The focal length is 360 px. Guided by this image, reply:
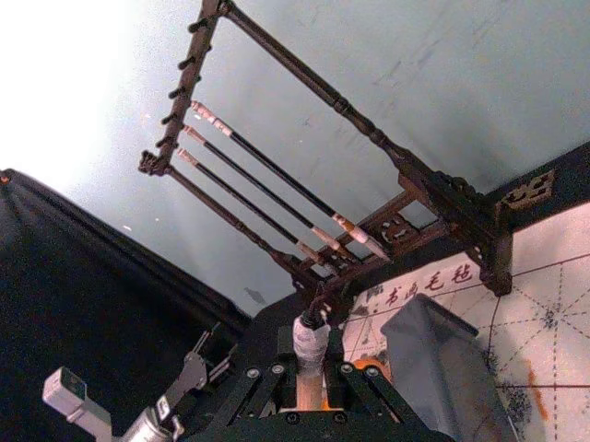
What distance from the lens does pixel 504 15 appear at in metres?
0.302

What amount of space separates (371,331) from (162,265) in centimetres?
79.9

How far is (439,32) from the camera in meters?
0.333

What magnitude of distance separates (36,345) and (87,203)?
392mm

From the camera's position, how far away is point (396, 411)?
130 millimetres

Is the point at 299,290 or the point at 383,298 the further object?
the point at 299,290

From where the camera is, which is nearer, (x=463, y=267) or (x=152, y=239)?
(x=463, y=267)

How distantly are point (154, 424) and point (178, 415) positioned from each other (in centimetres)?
3.1

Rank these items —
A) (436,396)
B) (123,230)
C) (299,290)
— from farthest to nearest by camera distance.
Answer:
(123,230) → (299,290) → (436,396)

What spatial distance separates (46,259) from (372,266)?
0.964 m

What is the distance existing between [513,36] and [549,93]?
0.212 feet

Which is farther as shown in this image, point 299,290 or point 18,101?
point 18,101

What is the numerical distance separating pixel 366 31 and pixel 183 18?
238 mm

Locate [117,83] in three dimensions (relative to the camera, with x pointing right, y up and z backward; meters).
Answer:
(-0.290, 0.229, -0.597)

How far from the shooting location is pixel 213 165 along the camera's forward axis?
633mm

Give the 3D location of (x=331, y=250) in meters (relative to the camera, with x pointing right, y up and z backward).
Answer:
(0.047, -0.036, -0.447)

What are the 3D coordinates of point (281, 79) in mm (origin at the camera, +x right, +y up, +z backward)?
(-14, 176, -449)

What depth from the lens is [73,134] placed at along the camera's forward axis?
2.578ft

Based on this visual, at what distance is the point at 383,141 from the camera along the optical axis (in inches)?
12.10

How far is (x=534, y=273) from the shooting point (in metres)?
0.288

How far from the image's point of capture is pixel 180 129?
0.425 meters

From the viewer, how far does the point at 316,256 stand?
45.2cm

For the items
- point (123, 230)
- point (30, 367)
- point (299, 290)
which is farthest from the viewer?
point (123, 230)
